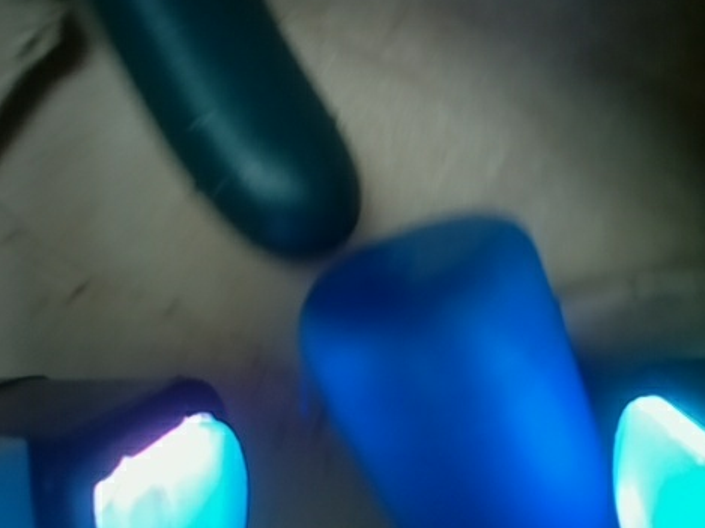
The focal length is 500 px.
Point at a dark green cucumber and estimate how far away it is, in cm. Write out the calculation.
Position in the image: (209, 80)
Endpoints: (139, 92), (274, 19)
Apparent size = sqrt((274 - 139)^2 + (92 - 19)^2) = 153 px
Real size ≈ 2.4 cm
Distance = focal length * real size / apparent size = 500 * 2.4 / 153 = 7.8 cm
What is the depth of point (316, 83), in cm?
8.9
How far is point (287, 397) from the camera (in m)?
0.094
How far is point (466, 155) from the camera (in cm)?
9.4
